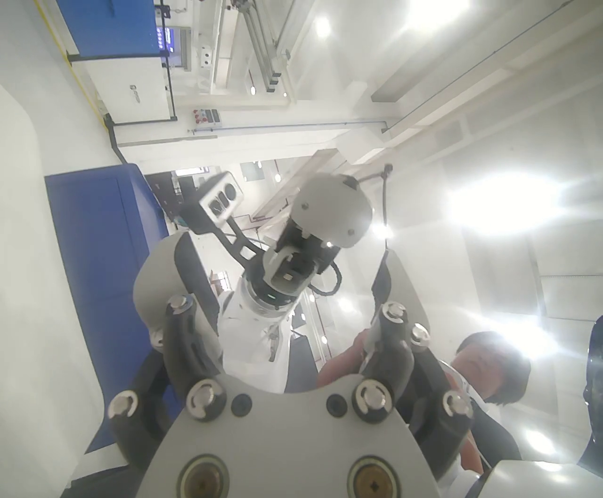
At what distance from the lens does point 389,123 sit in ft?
16.794

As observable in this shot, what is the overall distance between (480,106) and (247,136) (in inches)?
171.09

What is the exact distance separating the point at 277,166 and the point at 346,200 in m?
8.290

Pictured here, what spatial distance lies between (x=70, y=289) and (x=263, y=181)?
8.444 meters

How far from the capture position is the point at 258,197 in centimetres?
881.4

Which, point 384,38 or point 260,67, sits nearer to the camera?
point 384,38

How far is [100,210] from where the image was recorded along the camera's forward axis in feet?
1.649

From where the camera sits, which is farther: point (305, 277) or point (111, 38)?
point (111, 38)

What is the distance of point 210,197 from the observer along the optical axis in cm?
21.3

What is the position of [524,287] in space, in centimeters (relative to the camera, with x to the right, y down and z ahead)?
(426.4, 72.4, 387.7)

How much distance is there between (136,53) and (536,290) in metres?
7.058

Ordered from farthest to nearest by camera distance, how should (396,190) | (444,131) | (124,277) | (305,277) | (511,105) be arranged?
(396,190)
(444,131)
(511,105)
(124,277)
(305,277)

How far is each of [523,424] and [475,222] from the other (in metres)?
3.887

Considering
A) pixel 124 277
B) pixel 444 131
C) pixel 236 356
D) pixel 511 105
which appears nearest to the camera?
pixel 236 356

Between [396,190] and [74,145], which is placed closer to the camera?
[74,145]

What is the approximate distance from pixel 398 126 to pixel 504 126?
1838mm

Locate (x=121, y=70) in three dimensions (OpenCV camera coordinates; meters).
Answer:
(-2.182, -2.258, 2.645)

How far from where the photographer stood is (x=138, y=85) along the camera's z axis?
9.631 ft

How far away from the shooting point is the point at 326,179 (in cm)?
15.6

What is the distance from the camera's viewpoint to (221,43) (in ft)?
14.970

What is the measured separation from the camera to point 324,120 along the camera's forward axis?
4.526 m

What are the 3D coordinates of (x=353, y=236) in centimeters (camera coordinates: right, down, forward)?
(4.5, -0.9, 17.0)

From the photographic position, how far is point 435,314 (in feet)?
17.857
